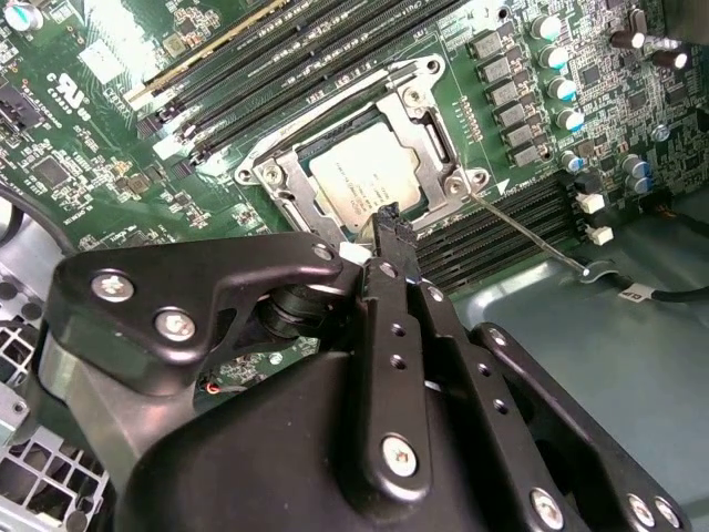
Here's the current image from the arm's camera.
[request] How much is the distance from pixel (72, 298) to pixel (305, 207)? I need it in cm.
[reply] ~14.3 cm
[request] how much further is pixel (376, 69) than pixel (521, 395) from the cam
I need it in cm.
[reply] ~7.2 cm
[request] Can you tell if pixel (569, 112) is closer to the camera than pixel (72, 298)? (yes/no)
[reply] No
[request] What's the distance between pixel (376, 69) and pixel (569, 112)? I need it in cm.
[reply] ~8.6 cm
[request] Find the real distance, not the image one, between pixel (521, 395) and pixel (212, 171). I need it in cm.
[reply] ~15.8 cm
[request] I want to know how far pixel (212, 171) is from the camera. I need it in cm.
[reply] ~19.9 cm
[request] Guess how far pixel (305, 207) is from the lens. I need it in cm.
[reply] ~20.4 cm
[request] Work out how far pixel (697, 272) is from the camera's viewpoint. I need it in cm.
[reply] ~18.7 cm
